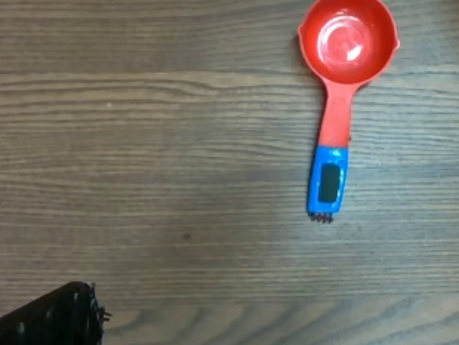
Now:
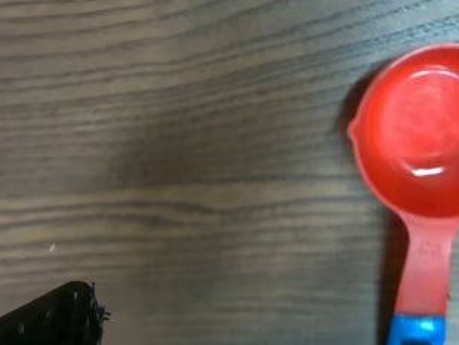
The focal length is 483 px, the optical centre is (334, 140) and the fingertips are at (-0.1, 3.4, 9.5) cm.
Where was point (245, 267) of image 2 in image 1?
[229, 124]
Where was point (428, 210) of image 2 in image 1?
[339, 79]
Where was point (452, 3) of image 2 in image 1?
out of view
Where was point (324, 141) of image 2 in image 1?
[283, 53]
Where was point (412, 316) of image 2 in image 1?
[328, 147]
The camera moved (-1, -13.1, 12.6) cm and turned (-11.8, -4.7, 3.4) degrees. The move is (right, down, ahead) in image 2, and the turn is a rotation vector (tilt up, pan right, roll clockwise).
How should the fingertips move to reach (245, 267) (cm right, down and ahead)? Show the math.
Match in image 1: (229, 124)
Lens distortion: small
Without the rotation = (229, 124) rotated by (11.8, 4.7, -3.4) degrees = (264, 29)
Shift in y = 29 - 267 = -238 px
Pixels from centre = 29 - 140 = -111 px
Depth = (focal length * move down - pixels from centre * move ahead) / shift = (483 * (-13.1) - (-111) * 12.6) / (-238) = (-6327.3 - (-1398.6)) / (-238) = -4928.7 / (-238) = 20.7 cm
Right of the camera = (x - centre x) * depth / focal length = (245 - 334) * 20.7 / 483 = -3.8 cm
Down from the camera = (y - centre y) * depth / focal length = (267 - 140) * 20.7 / 483 = 5.4 cm
From the fingertips = (right, down, depth) - fingertips = (-3.8, 5.4, 20.7) - (-0.1, 3.4, 9.5) = (-3.7, 2.0, 11.2) cm
If I closed now, would that point be between the fingertips? no
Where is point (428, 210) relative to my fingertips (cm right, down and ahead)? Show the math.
Match in image 1: (339, 79)
Lens distortion: small
Without the rotation = (339, 79) rotated by (11.8, 4.7, -3.4) degrees = (373, -28)
Shift in y = -28 - 210 = -238 px
Pixels from centre = -28 - 140 = -168 px
Depth = (focal length * move down - pixels from centre * move ahead) / shift = (483 * (-13.1) - (-168) * 12.6) / (-238) = (-6327.3 - (-2116.8)) / (-238) = -4210.5 / (-238) = 17.7 cm
Right of the camera = (x - centre x) * depth / focal length = (428 - 334) * 17.7 / 483 = 3.4 cm
Down from the camera = (y - centre y) * depth / focal length = (210 - 140) * 17.7 / 483 = 2.6 cm
From the fingertips = (right, down, depth) - fingertips = (3.4, 2.6, 17.7) - (-0.1, 3.4, 9.5) = (3.5, -0.8, 8.2) cm
If I closed now, would that point be between the fingertips? no
